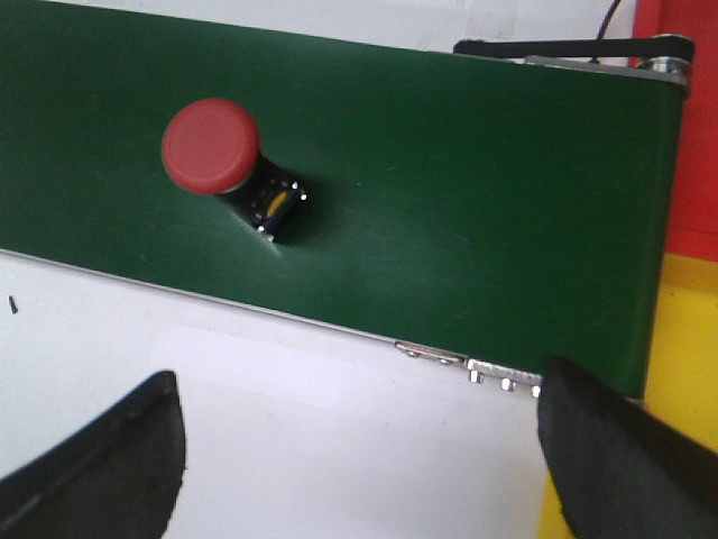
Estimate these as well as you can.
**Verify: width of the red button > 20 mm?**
Yes

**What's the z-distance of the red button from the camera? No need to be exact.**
Approximately 218 mm

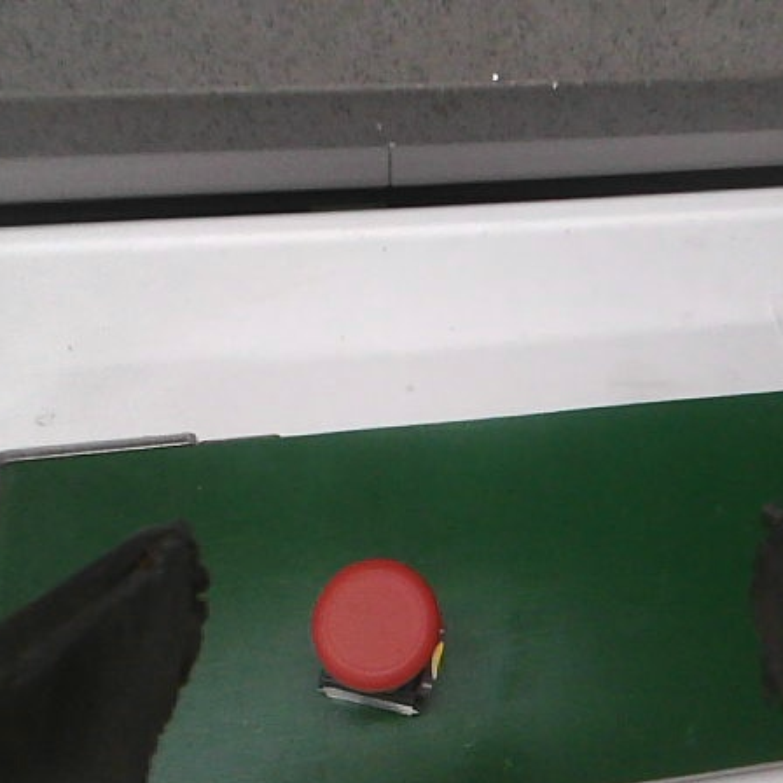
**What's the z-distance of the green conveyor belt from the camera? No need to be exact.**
Approximately 350 mm

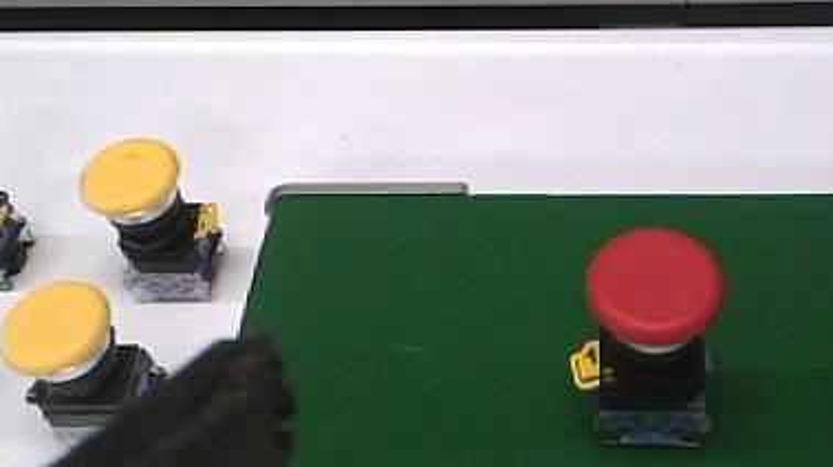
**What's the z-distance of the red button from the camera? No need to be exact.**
Approximately 310 mm

